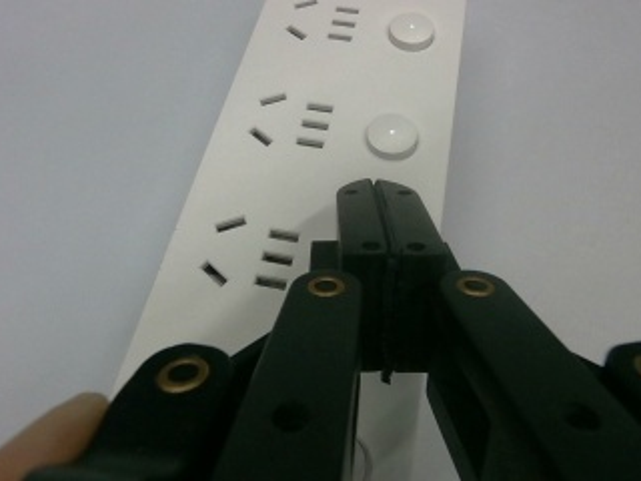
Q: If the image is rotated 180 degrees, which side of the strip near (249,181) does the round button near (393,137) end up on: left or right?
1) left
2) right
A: 1
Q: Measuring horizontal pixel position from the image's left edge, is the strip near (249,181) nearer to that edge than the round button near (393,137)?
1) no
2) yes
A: 2
